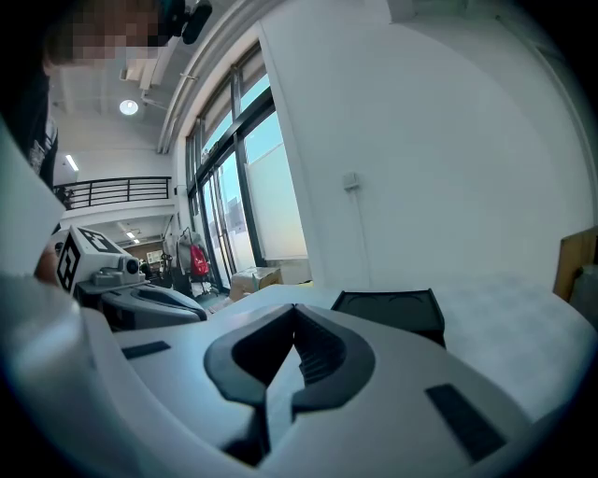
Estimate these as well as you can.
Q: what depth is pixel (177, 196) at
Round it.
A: Somewhere near 2.96 m.
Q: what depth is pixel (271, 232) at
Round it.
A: Somewhere near 1.61 m.
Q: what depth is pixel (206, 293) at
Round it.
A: Somewhere near 2.43 m.
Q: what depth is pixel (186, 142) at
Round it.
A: Somewhere near 3.06 m.
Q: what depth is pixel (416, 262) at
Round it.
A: Somewhere near 0.59 m.
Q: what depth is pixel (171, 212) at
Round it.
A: Somewhere near 3.43 m.
